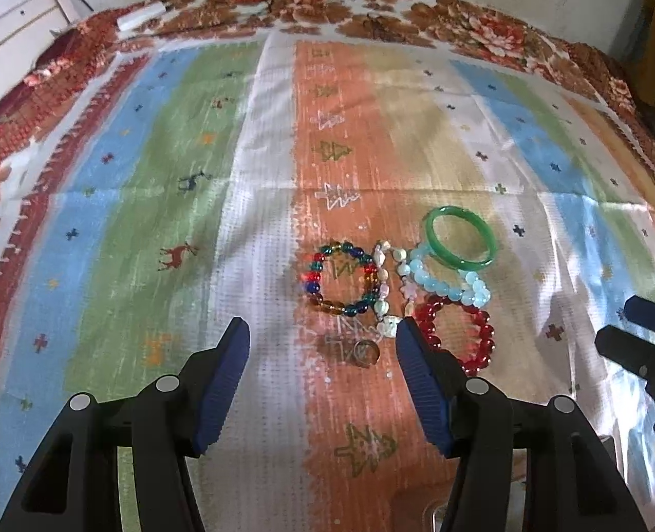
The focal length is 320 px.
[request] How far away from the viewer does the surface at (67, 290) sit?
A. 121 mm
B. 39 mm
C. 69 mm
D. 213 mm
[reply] D
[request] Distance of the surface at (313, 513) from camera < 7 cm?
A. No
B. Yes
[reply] A
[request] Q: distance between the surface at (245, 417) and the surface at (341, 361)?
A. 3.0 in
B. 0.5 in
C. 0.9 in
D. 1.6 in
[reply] A
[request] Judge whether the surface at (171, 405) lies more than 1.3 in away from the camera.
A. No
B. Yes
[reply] B
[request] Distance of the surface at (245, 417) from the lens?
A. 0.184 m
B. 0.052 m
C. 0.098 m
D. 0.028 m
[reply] A
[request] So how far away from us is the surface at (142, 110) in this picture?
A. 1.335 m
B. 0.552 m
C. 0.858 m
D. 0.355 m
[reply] D
